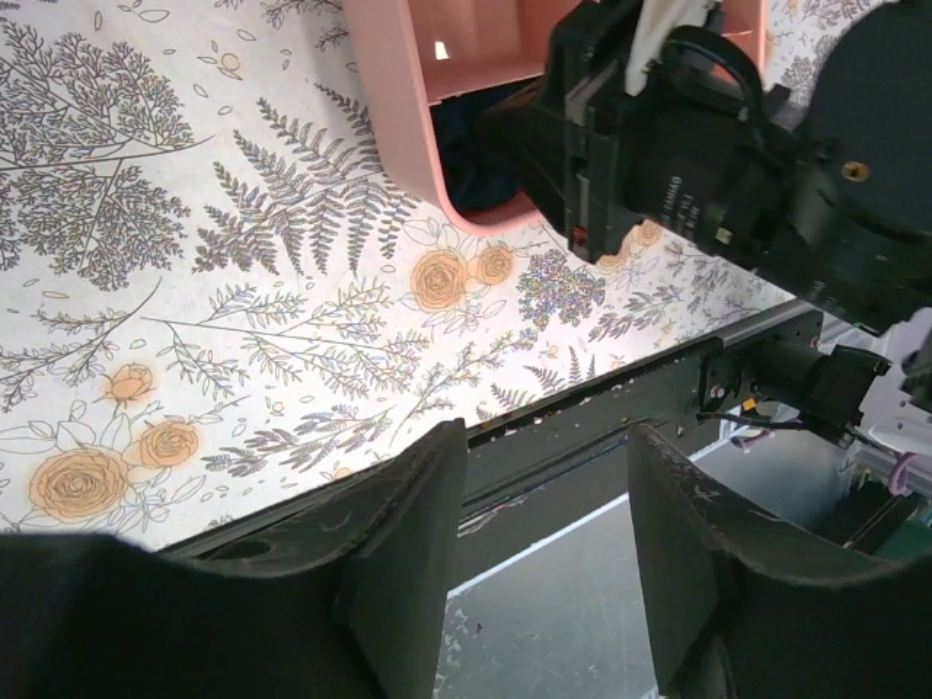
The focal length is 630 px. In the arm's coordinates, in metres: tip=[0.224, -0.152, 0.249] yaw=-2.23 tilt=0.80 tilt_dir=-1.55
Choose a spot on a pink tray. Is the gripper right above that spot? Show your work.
Pink tray: pixel (440, 50)
Going straight down, the gripper lands at: (259, 249)
Gap right in the picture ≈ 0.110 m
Gap up in the picture ≈ 0.097 m
Picture right, in the arm's axes = (cos(yaw), sin(yaw)) = (cos(-2.23), sin(-2.23)) = (-0.612, -0.790)
Picture up, in the arm's axes = (-sin(yaw), cos(yaw)) = (0.790, -0.612)
Move = gap right · picture right + gap up · picture up = 0.110 · (-0.612, -0.790) + 0.097 · (0.790, -0.612) = (0.009, -0.146) m
Goal = tip + move = (0.224, -0.152) + (0.009, -0.146) = (0.233, -0.298) m
Length of the move = √(0.009² + (-0.146)²) = 0.146 m
Lined up (within 0.02 m)? 0.146 ≥ 0.02, so no
